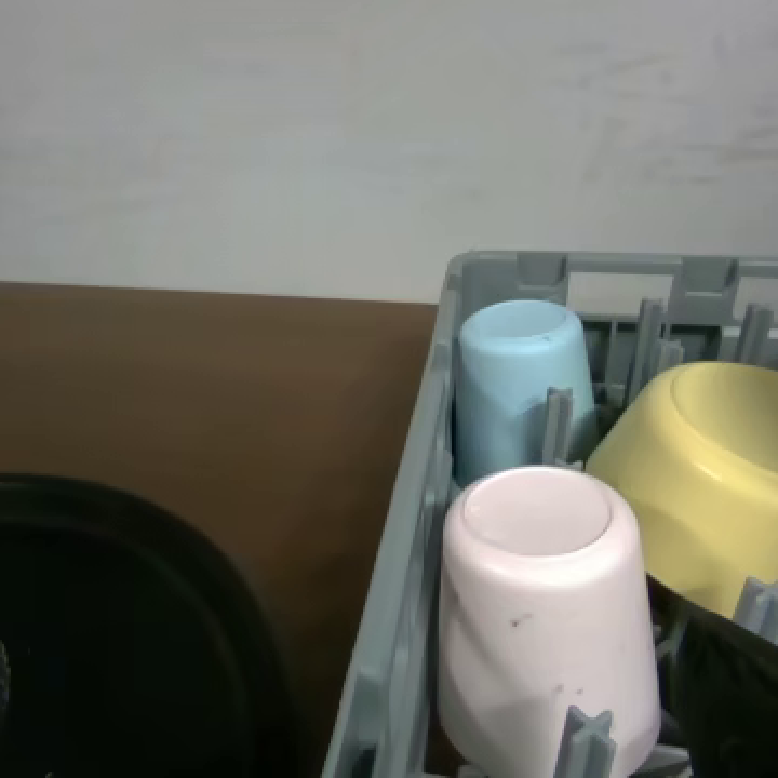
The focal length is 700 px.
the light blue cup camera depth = 319 millimeters.
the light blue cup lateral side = Right.
